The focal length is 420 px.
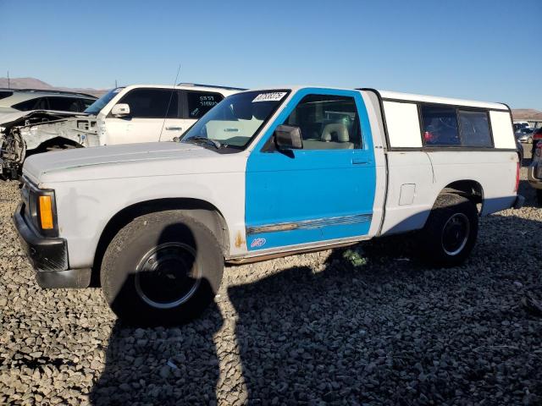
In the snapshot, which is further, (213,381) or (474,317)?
(474,317)

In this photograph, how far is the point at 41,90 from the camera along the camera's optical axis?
1134 cm

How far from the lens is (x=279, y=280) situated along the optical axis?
4.38 meters

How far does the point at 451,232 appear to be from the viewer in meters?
4.91

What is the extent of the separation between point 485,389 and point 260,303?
6.26 ft

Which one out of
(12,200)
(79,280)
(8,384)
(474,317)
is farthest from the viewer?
(12,200)

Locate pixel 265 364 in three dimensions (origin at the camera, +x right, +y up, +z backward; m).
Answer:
(-0.04, -1.13, -2.90)

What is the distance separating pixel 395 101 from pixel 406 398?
2.97 meters

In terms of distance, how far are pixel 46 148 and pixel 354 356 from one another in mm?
7137

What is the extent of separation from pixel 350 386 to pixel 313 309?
1.11m

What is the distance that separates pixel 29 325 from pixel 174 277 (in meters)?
1.19

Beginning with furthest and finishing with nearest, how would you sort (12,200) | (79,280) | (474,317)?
(12,200) → (474,317) → (79,280)

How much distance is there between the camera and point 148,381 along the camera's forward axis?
8.72 feet

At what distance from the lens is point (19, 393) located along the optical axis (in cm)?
246

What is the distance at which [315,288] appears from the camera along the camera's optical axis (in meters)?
4.21

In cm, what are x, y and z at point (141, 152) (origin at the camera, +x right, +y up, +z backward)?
(-106, 41, -342)

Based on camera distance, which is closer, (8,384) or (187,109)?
(8,384)

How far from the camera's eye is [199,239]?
3.24 metres

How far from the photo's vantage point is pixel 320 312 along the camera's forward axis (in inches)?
146

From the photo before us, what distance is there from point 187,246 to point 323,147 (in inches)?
66.0

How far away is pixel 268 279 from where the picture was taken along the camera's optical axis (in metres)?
4.39

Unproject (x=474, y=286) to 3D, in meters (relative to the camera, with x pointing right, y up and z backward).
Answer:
(2.17, -0.89, -4.43)

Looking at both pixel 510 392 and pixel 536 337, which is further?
pixel 536 337
